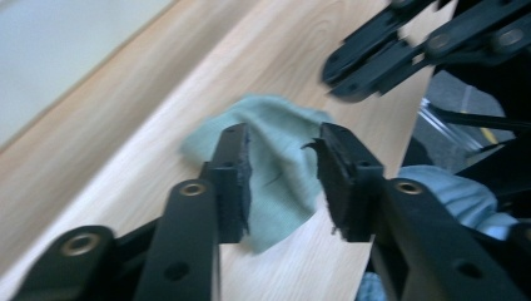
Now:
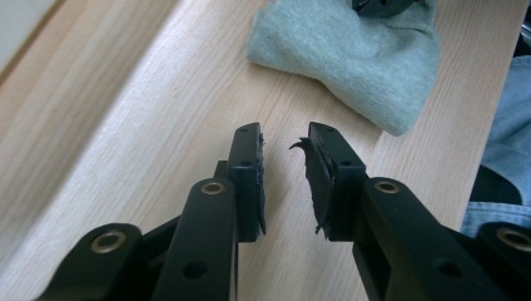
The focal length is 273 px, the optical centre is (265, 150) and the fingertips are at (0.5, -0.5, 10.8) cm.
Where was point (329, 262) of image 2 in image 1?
out of view
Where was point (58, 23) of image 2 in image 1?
[53, 116]
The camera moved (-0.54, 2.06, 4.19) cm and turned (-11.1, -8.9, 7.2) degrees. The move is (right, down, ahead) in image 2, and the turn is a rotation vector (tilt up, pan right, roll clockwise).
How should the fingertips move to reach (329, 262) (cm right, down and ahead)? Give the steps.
In image 1: out of view, so can't triangulate
Estimated depth ~ 12.3 cm
Right of the camera = (x - centre x) * depth / focal length = (329 - 265) * 12.3 / 273 = 2.9 cm
Down from the camera = (y - centre y) * depth / focal length = (262 - 150) * 12.3 / 273 = 5.0 cm
From the fingertips = (right, down, depth) - fingertips = (2.9, 5.0, 12.3) - (0.5, -0.5, 10.8) = (2.4, 5.5, 1.5) cm
Would the fingertips close on that exact spot? no
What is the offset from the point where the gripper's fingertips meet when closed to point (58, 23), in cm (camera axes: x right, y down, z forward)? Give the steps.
In image 1: (53, 116)
Lens distortion: small
Corrected for the turn = (53, 116) rotated by (11.1, 8.9, -7.2) degrees = (103, 90)
Shift in y = 90 - 23 = 67 px
Pixels from centre = 90 - 150 = -60 px
Depth = (focal length * move down - pixels from centre * move ahead) / shift = (273 * 2.06 - (-60) * 4.19) / 67 = (562.38 - (-251.4)) / 67 = 813.78 / 67 = 12.1 cm
Right of the camera = (x - centre x) * depth / focal length = (58 - 265) * 12.1 / 273 = -9.2 cm
Down from the camera = (y - centre y) * depth / focal length = (23 - 150) * 12.1 / 273 = -5.6 cm
From the fingertips = (right, down, depth) - fingertips = (-9.2, -5.6, 12.1) - (0.5, -0.5, 10.8) = (-9.7, -5.1, 1.3) cm
Would the fingertips close on that exact spot? no
